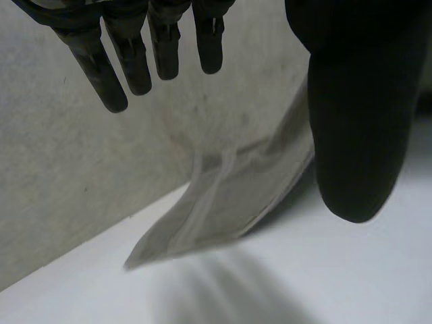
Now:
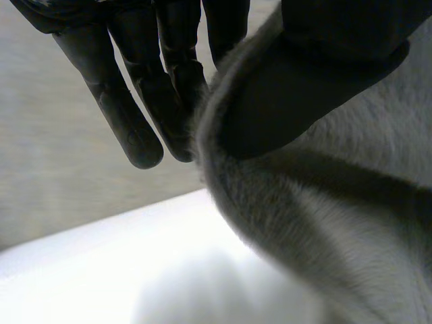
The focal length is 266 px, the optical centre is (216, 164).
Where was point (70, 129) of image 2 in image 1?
out of view
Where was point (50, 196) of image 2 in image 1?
out of view
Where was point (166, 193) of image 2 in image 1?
[113, 218]
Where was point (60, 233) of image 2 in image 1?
[11, 286]
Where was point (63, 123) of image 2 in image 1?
out of view
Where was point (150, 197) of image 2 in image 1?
[99, 226]
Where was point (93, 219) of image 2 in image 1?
[45, 262]
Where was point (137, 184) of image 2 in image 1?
[82, 217]
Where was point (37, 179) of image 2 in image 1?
out of view
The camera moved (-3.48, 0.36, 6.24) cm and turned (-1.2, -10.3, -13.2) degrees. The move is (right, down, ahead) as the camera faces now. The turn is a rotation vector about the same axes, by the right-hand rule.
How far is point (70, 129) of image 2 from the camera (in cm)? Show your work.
Same point in image 1: out of view, so can't triangulate
Depth ≈ 51.5 cm
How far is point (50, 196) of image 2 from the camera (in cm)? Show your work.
Same point in image 1: out of view, so can't triangulate
Depth ≈ 52.5 cm
